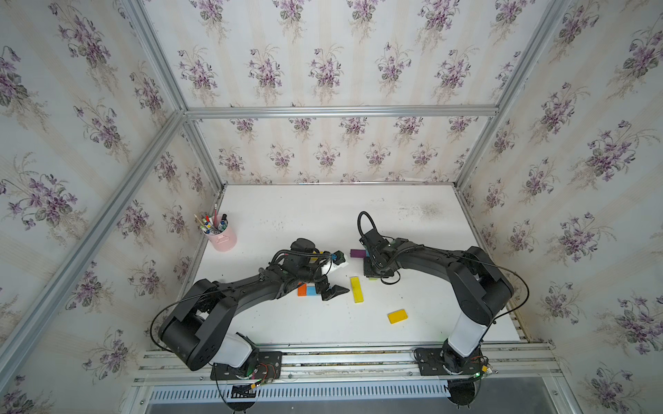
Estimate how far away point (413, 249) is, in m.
0.622
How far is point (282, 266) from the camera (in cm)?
70.7
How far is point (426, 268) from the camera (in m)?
0.587
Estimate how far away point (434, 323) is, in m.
0.830
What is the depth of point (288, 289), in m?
0.657
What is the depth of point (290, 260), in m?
0.695
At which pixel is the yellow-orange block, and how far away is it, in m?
(397, 316), 0.839 m
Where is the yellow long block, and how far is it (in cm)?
(358, 294), 88.4 cm
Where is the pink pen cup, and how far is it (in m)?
(225, 241), 0.948 m
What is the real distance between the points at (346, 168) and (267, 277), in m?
0.745
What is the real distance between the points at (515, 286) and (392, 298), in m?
0.469
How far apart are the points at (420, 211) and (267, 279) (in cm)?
78.9
